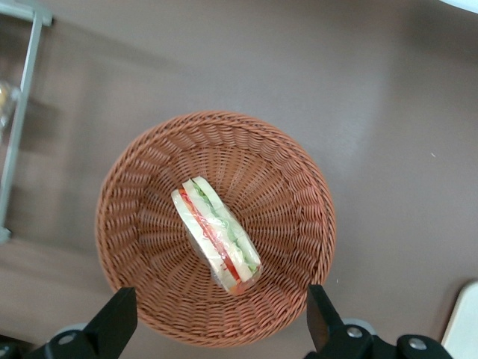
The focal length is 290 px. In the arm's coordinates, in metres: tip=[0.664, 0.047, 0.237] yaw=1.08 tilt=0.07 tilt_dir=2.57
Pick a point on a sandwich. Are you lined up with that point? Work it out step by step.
Sandwich: at (216, 234)
Where the gripper would land: (228, 215)
Gap right in the image ≈ -0.013 m
Gap up in the image ≈ -0.017 m
Image right, in the arm's axes = (cos(yaw), sin(yaw)) = (cos(1.08), sin(1.08)) = (0.471, 0.882)
Image up, in the arm's axes = (-sin(yaw), cos(yaw)) = (-0.882, 0.471)
Move = gap right × image right + gap up × image up = -0.013 × (0.471, 0.882) + (-0.017) × (-0.882, 0.471) = (0.009, -0.019) m
New position = tip + move = (0.664, 0.047) + (0.009, -0.019) = (0.673, 0.028) m
Distance to move = √(0.009² + (-0.019)²) = 0.021 m
Lined up (within 0.02 m)? 0.021 ≥ 0.02, so no
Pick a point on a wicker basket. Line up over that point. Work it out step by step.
Wicker basket: at (143, 224)
Where the gripper would land: (228, 215)
Gap right in the image ≈ -0.121 m
Gap up in the image ≈ -0.025 m
Image right, in the arm's axes = (cos(yaw), sin(yaw)) = (cos(1.08), sin(1.08)) = (0.471, 0.882)
Image up, in the arm's axes = (-sin(yaw), cos(yaw)) = (-0.882, 0.471)
Move = gap right × image right + gap up × image up = -0.121 × (0.471, 0.882) + (-0.025) × (-0.882, 0.471) = (-0.035, -0.118) m
New position = tip + move = (0.664, 0.047) + (-0.035, -0.118) = (0.629, -0.071) m
Distance to move = √((-0.035)² + (-0.118)²) = 0.123 m
Lined up before the move (within 0.02 m)? 0.123 ≥ 0.02, so no
